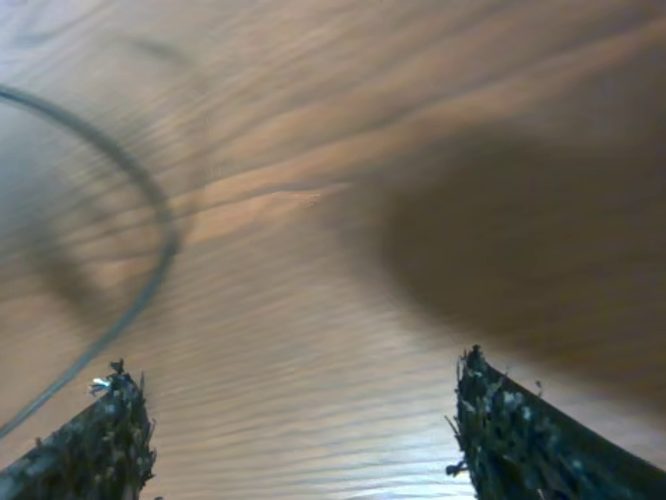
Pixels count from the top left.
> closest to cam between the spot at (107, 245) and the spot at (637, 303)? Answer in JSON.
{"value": "spot at (637, 303)"}
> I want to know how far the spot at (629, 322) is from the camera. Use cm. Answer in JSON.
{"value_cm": 15.4}
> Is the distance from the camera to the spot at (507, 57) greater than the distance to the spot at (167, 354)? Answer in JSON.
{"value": false}
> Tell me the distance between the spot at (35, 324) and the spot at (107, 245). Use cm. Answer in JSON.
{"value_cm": 8.1}
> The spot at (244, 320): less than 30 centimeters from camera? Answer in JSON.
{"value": true}
